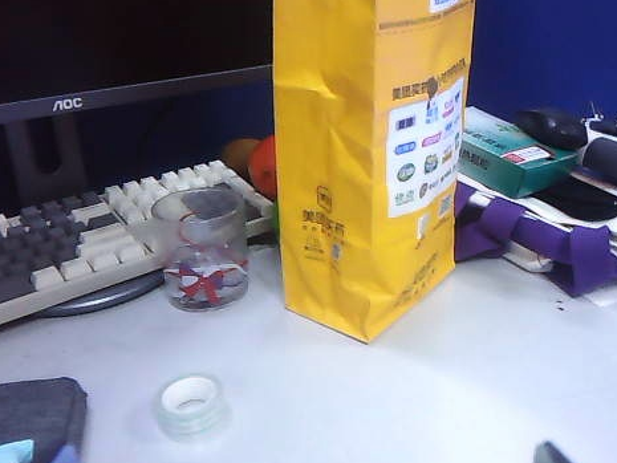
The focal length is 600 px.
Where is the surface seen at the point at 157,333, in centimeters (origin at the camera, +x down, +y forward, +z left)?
(8.5, 52.3, 12.6)

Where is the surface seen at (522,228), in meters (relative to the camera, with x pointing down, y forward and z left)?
(-0.002, 0.564, -0.205)

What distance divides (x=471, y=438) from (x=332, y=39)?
0.923ft

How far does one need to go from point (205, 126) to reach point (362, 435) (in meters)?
0.47

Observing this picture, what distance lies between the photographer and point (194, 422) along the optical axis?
0.42 m

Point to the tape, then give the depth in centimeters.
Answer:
(191, 403), 44.3 centimeters

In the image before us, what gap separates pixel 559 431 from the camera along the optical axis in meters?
0.40

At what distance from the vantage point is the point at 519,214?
565mm

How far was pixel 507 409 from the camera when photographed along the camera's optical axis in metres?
0.42

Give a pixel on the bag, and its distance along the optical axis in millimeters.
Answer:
(370, 153), 414 millimeters

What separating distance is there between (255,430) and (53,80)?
331mm

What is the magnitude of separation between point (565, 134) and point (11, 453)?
557 mm

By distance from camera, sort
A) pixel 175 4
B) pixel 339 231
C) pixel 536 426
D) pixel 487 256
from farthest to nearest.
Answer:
1. pixel 487 256
2. pixel 175 4
3. pixel 339 231
4. pixel 536 426

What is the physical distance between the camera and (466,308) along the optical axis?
0.53 meters

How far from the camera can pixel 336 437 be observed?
15.96 inches

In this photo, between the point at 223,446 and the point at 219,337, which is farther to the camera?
the point at 219,337

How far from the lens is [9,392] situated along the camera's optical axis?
430mm

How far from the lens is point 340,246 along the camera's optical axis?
0.47m

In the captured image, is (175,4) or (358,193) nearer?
(358,193)
